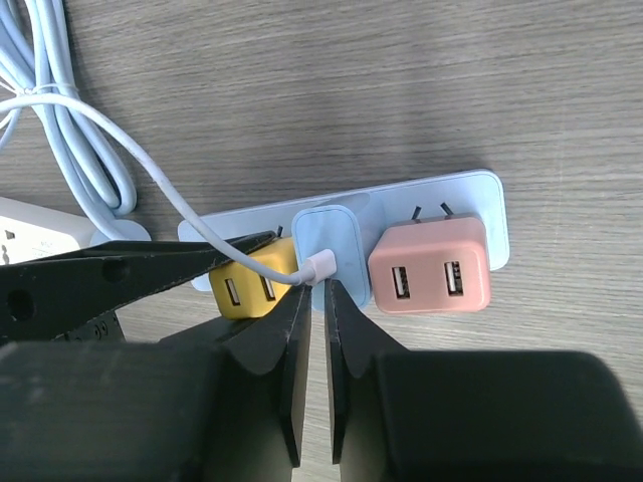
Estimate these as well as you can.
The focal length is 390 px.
<question>Need depth of pixel (x=164, y=101) from the camera.
A: 23.7 centimeters B: 14.7 centimeters C: 9.2 centimeters</question>
<answer>A</answer>
<question>Of pixel (x=626, y=112) and pixel (x=277, y=88), which sits deeper in the scene?
A: pixel (x=626, y=112) B: pixel (x=277, y=88)</question>
<answer>B</answer>
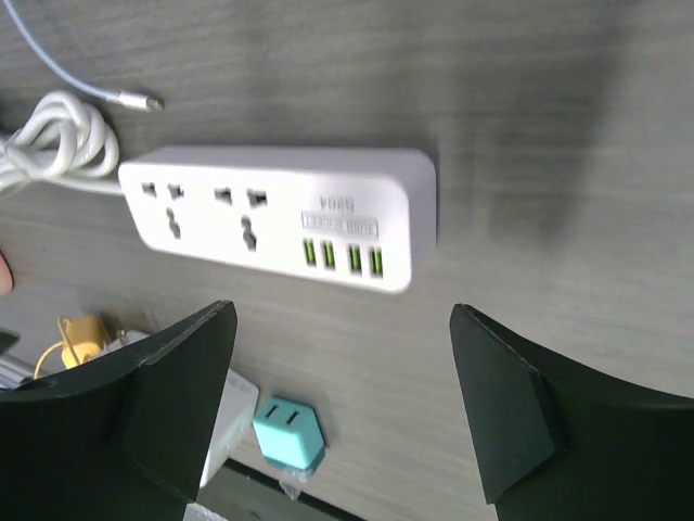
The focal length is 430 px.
<question>Need depth of pixel (x=532, y=174) from the camera.
A: 2.5 centimeters B: 4.5 centimeters C: 15.4 centimeters D: 8.4 centimeters</question>
<answer>C</answer>
<question>Of pixel (x=329, y=153) and pixel (x=128, y=422), which sits deeper in the scene?
A: pixel (x=128, y=422) B: pixel (x=329, y=153)</question>
<answer>B</answer>
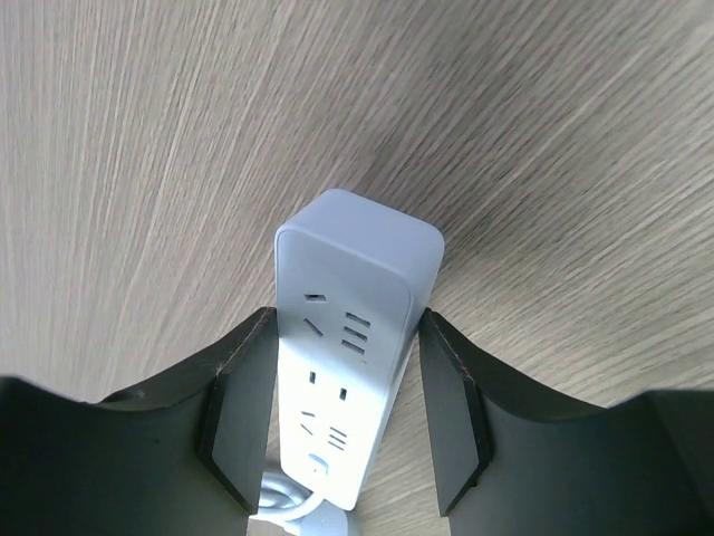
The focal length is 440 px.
<question>Need depth of pixel (x=195, y=442) from the camera.
A: 7.2 centimeters B: 14.8 centimeters</question>
<answer>A</answer>
<question>Of pixel (x=172, y=409) and pixel (x=521, y=354), which sits deeper in the scene?
A: pixel (x=521, y=354) B: pixel (x=172, y=409)</question>
<answer>A</answer>
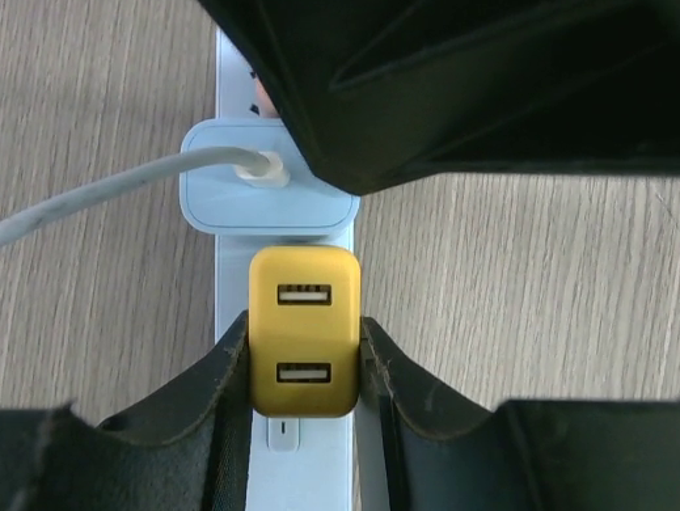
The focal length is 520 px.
<question>Need depth of pixel (x=53, y=97) from the camera.
A: 32.9 centimeters B: 11.3 centimeters C: 6.6 centimeters D: 19.3 centimeters</question>
<answer>D</answer>
<question>Of pixel (x=495, y=473) and pixel (x=493, y=212), which sits deeper in the scene?
A: pixel (x=495, y=473) B: pixel (x=493, y=212)</question>
<answer>B</answer>
